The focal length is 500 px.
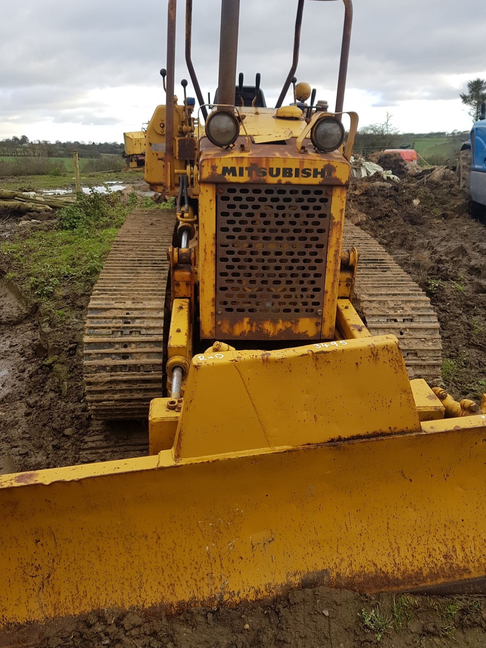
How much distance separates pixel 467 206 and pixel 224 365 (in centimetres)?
1100

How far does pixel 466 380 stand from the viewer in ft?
16.1

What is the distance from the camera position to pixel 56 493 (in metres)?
2.19

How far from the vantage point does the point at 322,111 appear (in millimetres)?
3783

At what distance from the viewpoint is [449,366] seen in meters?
5.11

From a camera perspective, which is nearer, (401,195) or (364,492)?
(364,492)

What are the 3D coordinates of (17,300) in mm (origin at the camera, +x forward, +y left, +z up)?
(7337, 3301, 340)

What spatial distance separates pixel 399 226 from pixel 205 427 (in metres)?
9.43

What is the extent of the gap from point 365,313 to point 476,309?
3.17 meters

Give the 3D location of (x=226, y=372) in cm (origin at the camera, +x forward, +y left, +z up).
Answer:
(218, 7, -21)

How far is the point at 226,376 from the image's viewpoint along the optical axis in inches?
86.1

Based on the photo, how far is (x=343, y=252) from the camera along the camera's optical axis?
371 cm

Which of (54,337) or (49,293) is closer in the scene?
(54,337)

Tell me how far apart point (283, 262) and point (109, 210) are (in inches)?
408

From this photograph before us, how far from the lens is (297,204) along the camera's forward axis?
3.05m

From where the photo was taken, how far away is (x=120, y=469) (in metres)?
2.19

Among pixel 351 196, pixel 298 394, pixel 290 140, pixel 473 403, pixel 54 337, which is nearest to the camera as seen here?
pixel 298 394

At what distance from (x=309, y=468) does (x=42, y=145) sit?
42.2m

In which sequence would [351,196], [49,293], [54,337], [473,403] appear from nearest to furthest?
[473,403] < [54,337] < [49,293] < [351,196]

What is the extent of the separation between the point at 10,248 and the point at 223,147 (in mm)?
8060

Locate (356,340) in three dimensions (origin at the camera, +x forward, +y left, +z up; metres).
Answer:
(2.28, -0.52, -0.08)

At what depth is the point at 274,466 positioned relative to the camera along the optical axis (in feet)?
7.53

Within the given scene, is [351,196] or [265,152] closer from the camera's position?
[265,152]
